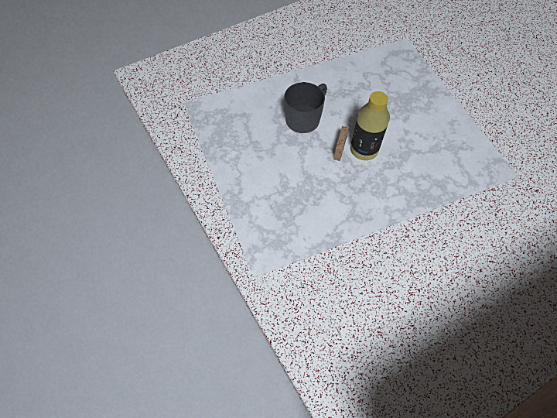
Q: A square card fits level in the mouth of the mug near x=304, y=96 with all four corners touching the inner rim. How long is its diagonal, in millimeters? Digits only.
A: 70
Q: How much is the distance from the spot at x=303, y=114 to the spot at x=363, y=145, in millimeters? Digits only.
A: 119
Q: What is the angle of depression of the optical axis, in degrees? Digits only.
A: 60
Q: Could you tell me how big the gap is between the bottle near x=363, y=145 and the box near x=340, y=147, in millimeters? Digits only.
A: 10
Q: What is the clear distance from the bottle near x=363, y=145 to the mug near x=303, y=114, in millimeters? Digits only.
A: 69
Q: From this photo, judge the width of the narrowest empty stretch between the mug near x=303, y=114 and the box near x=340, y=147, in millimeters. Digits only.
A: 46
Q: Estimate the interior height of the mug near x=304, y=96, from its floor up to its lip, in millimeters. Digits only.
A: 54
